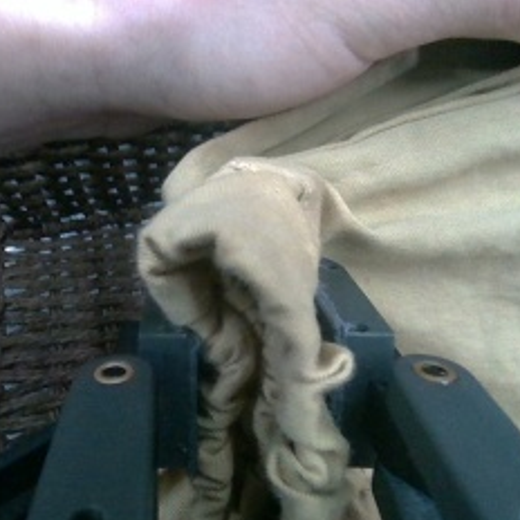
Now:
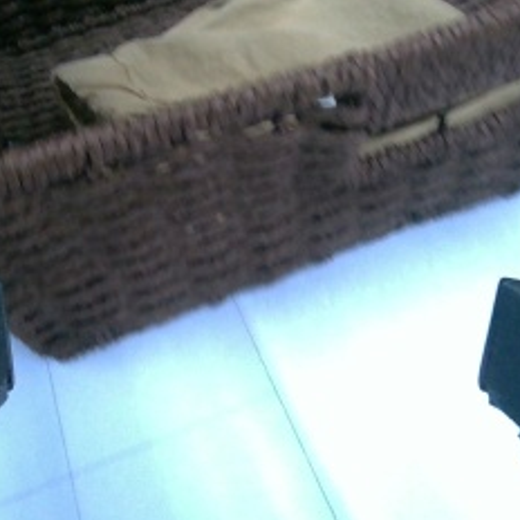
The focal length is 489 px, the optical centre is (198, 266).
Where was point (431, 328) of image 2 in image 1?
out of view
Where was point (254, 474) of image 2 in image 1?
out of view
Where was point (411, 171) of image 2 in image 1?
out of view
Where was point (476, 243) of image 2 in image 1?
out of view
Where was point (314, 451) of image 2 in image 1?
out of view
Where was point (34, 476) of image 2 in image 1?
out of view
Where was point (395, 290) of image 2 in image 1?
out of view
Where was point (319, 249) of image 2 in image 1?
out of view
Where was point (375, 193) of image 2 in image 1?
out of view
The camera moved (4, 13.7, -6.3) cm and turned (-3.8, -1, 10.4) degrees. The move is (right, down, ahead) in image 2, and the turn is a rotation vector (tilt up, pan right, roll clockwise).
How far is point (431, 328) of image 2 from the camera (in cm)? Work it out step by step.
Match in image 1: out of view, so can't triangulate
Depth by eye ~ 21.2 cm
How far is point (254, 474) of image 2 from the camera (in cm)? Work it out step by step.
Match in image 1: out of view, so can't triangulate
Depth by eye ~ 19.1 cm
